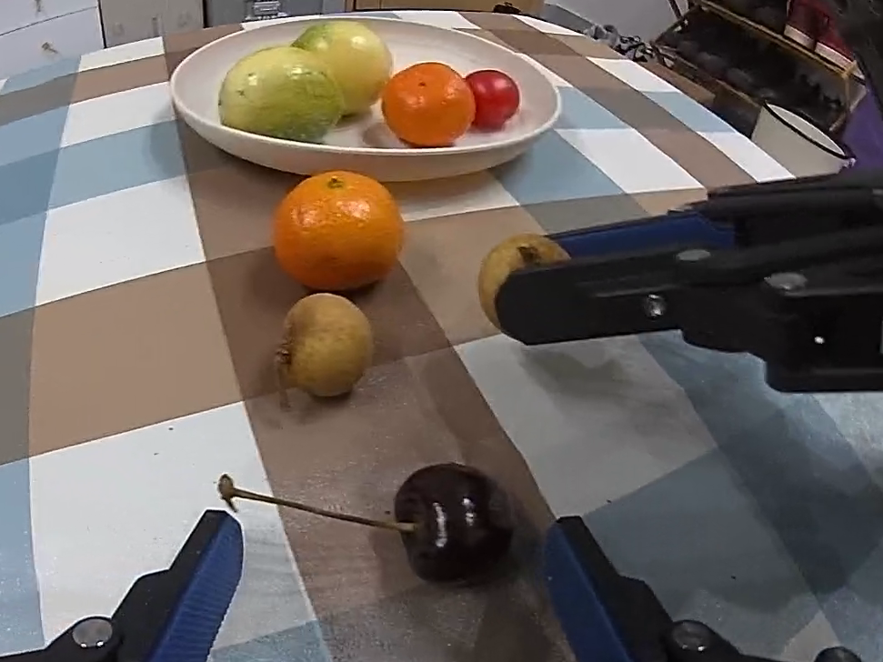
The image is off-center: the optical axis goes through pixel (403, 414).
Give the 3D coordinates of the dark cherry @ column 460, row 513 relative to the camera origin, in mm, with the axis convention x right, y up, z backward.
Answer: (14, -29, -112)
